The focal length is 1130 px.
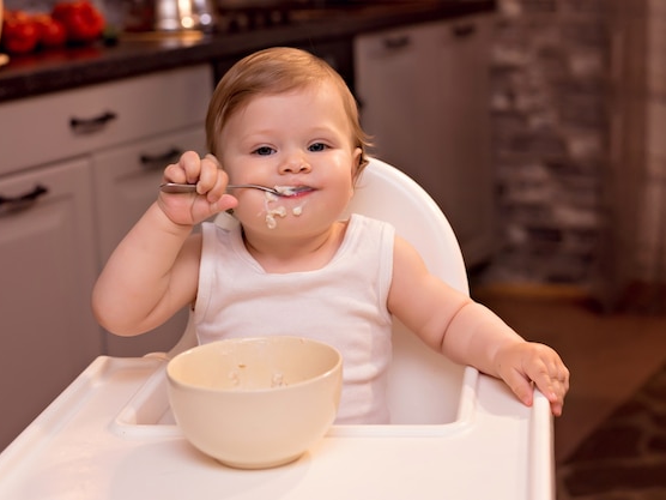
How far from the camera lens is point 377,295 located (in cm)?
134

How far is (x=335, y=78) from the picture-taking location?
4.27 ft

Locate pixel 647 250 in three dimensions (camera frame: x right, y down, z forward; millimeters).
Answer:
(1042, 0, 3757)

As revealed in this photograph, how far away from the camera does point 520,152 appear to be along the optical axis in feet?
13.0

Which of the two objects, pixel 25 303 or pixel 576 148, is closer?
pixel 25 303

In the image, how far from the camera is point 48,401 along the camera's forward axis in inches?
90.9

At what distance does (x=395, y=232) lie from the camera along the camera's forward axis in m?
1.41

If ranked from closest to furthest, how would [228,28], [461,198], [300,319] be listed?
1. [300,319]
2. [228,28]
3. [461,198]

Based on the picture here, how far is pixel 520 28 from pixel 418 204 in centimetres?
258

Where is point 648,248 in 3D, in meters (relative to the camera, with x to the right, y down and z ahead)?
(1.05, 0.00, 3.75)

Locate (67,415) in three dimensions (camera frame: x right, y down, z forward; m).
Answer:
(-0.26, 0.16, 1.10)

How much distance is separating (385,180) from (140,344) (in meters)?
1.21

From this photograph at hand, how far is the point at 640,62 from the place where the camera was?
3580 mm

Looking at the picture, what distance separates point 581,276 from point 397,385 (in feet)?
8.69

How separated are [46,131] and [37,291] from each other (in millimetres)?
316

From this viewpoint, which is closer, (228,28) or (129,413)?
(129,413)

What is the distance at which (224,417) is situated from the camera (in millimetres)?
897

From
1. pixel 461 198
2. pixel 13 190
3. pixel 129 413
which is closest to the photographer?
pixel 129 413

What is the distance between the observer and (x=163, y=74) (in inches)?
99.6

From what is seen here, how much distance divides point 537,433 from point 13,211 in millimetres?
1414

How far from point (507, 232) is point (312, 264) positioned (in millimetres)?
2782

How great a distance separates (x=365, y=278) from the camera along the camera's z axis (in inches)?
52.7

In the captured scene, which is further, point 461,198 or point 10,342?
point 461,198
